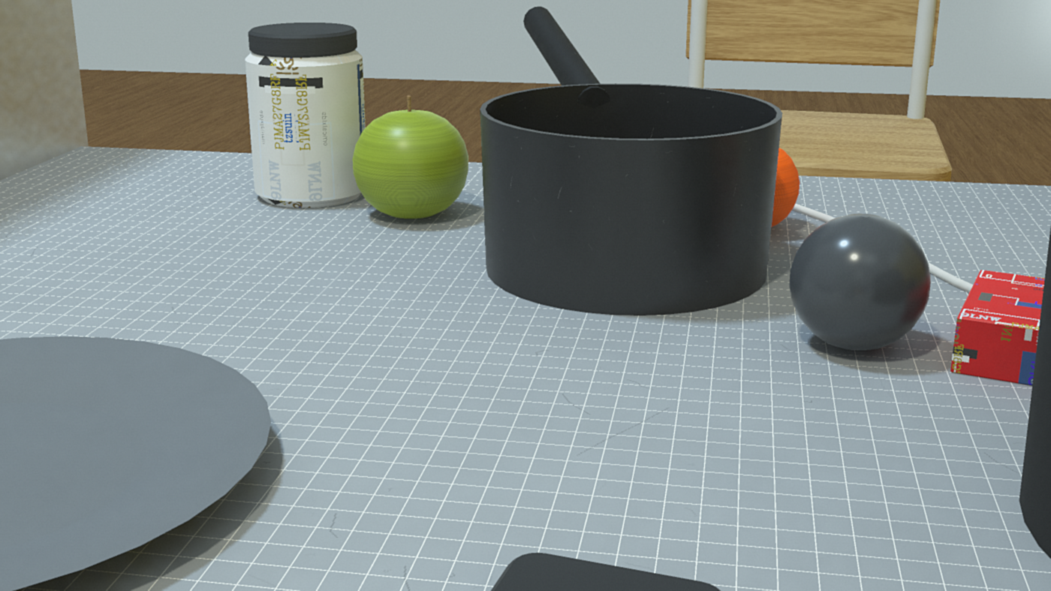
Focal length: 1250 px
Q1. Farther one, the jar at (305,112) or the ball at (859,282)?
A1. The jar

Q2. What depth would a depth sensor at the camera report for pixel (354,107), in cm?
A2. 86.1 centimetres

Q3. Checking: how far is the pot at (625,192) from my camera right now, in cm?
A3. 63.9 centimetres

Q4. How far from the ball at (859,282) is the pot at (625,192), in cm?
A4. 12.9 centimetres

Q5. Estimate depth: pixel (688,134). Answer in cm.
A5. 78.3 centimetres

Q6. If I'm looking through this camera, how far away is pixel (319,61), in cm?
A6. 83.4 centimetres

Q7. If you stretched a string from pixel (678,586) straight to pixel (830,259), how long would it be, in cm?
A7. 23.5 centimetres

